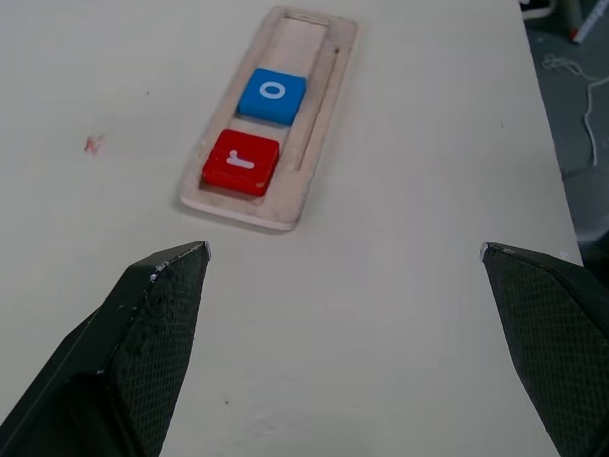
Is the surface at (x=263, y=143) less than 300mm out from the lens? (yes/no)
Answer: Yes
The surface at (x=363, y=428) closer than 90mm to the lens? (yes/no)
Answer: No
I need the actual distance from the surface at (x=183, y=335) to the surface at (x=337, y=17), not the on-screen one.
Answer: Approx. 247mm
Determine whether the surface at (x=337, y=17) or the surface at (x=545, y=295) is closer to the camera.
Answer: The surface at (x=545, y=295)
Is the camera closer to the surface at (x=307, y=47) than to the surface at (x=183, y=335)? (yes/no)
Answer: No
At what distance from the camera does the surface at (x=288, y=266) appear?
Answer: Approx. 172mm
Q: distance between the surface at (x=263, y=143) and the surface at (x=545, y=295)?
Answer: Approx. 145mm
